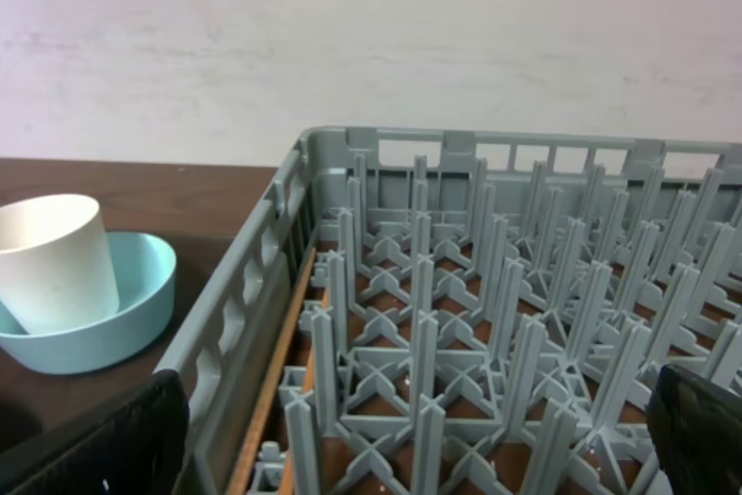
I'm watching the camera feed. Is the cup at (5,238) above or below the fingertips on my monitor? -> Above
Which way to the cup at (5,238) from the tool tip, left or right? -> Left
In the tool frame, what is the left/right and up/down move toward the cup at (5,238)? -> Left by 262 mm, down by 54 mm
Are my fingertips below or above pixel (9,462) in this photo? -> Above
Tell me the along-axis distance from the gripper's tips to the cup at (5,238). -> 199 mm
